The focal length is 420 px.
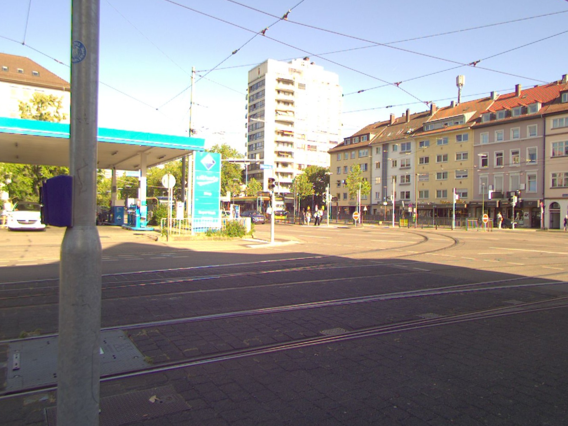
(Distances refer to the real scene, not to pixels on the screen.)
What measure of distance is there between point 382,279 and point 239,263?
355cm

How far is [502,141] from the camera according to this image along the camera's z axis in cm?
6085

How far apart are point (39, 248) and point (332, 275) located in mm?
10406

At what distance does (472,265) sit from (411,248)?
432cm

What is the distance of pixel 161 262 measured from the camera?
10.3 meters

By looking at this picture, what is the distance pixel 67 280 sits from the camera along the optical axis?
7551 millimetres

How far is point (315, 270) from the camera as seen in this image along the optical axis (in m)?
9.22

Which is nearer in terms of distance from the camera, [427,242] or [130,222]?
[427,242]

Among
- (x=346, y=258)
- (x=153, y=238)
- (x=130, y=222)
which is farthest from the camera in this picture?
(x=130, y=222)

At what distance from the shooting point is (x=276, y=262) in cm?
1055

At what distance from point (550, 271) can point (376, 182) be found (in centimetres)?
7206

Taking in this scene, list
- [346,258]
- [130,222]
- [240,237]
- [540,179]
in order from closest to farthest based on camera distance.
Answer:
[346,258] → [240,237] → [130,222] → [540,179]

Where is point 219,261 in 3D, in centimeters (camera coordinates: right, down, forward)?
(-165, 118, 1065)

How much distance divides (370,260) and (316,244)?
587 cm

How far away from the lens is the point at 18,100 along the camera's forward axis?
48.6m

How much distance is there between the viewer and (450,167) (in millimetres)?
67698

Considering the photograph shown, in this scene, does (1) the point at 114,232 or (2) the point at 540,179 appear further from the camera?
(2) the point at 540,179

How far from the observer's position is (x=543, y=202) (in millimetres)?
56447

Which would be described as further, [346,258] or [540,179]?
[540,179]

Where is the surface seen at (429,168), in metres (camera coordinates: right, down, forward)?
(24.08, -7.04, 70.99)

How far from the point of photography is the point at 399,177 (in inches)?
3044

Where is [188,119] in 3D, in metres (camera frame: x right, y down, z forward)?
(-7.45, -6.99, 32.02)

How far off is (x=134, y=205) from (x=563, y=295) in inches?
897
